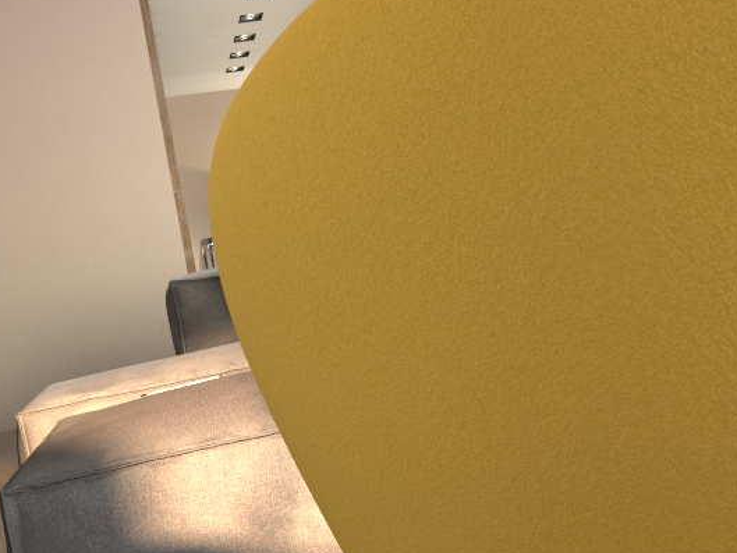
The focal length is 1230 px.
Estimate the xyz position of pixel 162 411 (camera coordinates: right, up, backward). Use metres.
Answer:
(-0.46, -0.30, -2.96)

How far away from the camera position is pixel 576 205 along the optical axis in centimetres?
81

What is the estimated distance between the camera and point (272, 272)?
1.10m

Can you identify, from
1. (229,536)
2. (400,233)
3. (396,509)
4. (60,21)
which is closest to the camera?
(400,233)

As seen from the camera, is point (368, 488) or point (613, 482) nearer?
point (613, 482)

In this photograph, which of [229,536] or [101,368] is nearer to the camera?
[229,536]

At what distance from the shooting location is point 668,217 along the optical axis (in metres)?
0.78

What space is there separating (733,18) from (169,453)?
6.92 feet

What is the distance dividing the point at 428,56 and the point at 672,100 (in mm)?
189

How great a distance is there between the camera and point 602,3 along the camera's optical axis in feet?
2.49

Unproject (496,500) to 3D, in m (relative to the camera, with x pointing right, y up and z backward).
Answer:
(0.10, -0.18, -0.97)

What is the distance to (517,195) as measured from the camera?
843 mm

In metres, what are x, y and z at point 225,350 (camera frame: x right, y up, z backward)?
(-0.48, -0.25, -4.35)

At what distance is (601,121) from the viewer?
2.57 feet

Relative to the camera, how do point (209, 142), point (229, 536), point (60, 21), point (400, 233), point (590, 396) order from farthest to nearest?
point (209, 142) > point (60, 21) > point (229, 536) > point (400, 233) > point (590, 396)

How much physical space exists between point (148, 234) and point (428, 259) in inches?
248

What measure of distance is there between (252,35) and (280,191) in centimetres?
1020

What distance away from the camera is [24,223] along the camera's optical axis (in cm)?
702

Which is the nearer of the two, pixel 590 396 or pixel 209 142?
pixel 590 396

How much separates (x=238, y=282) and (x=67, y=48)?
616 cm

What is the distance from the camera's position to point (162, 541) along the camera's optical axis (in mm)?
2634

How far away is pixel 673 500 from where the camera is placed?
86 cm

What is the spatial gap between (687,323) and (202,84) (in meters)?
13.1
